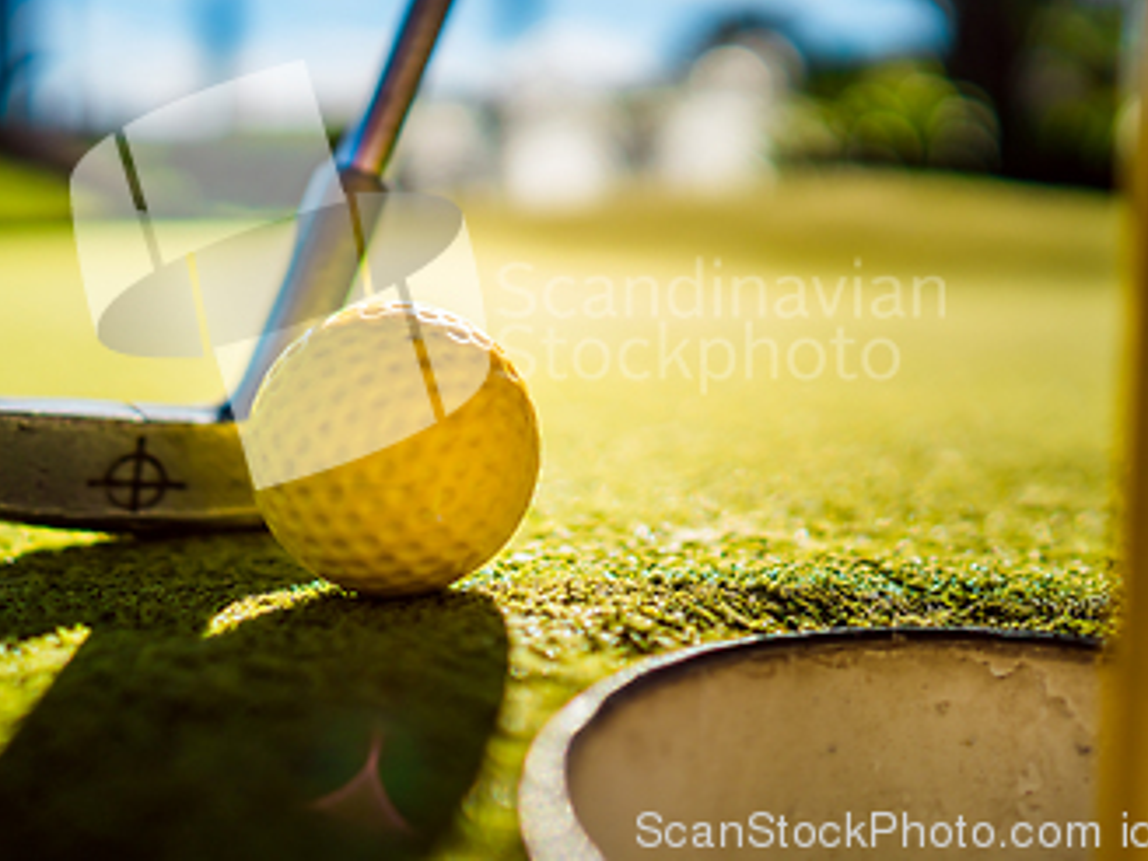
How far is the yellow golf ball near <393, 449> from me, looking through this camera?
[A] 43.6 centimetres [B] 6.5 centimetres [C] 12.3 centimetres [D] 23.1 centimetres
D
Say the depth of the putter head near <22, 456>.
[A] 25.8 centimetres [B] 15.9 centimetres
A
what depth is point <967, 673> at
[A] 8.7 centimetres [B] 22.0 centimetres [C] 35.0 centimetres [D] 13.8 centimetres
B
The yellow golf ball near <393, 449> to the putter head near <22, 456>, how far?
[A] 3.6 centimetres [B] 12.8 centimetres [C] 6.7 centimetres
C
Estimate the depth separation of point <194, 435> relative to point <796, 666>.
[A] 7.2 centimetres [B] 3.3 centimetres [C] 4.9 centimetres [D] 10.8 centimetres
C
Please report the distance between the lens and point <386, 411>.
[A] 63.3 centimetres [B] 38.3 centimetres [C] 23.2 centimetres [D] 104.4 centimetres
C
